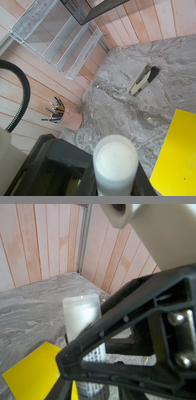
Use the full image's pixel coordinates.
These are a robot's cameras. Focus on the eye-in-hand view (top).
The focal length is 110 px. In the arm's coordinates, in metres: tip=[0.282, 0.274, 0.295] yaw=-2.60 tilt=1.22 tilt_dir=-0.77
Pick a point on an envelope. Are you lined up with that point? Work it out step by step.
Envelope: at (184, 152)
Where the gripper would land if it went straight down: (176, 177)
Offset right in the picture ≈ 0.036 m
Offset up in the picture ≈ 0.048 m
Picture right, in the arm's axes = (cos(yaw), sin(yaw)) = (cos(-2.60), sin(-2.60)) = (-0.857, -0.516)
Picture up, in the arm's axes = (-sin(yaw), cos(yaw)) = (0.516, -0.857)
Move = offset right * picture right + offset up * picture up = 0.036 * (-0.857, -0.516) + 0.048 * (0.516, -0.857) = (-0.006, -0.060) m
Goal = tip + move = (0.282, 0.274) + (-0.006, -0.060) = (0.276, 0.214) m
Distance to move = sqrt((-0.006)^2 + (-0.060)^2) = 0.060 m
Lined up (within 0.02 m)? 0.060 >= 0.02, so no
